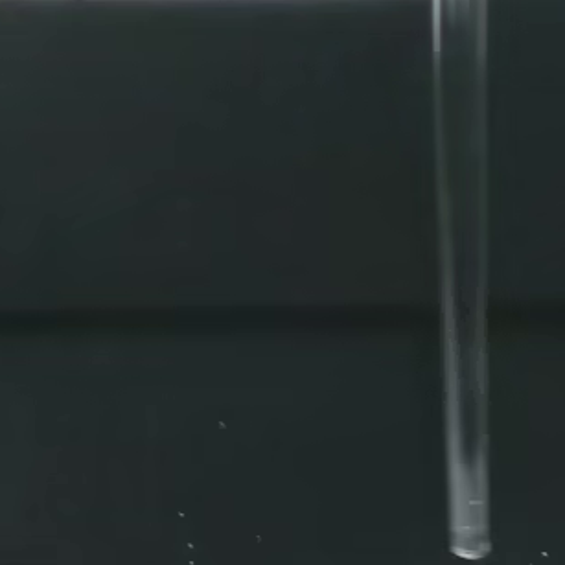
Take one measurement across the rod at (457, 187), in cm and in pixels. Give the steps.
Actual size: about 2.9 cm
Edges: (437, 187), (486, 187)
Apparent size = 486 - 437 = 49 px
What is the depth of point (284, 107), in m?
0.724
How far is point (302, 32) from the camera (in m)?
0.794
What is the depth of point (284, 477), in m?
0.506
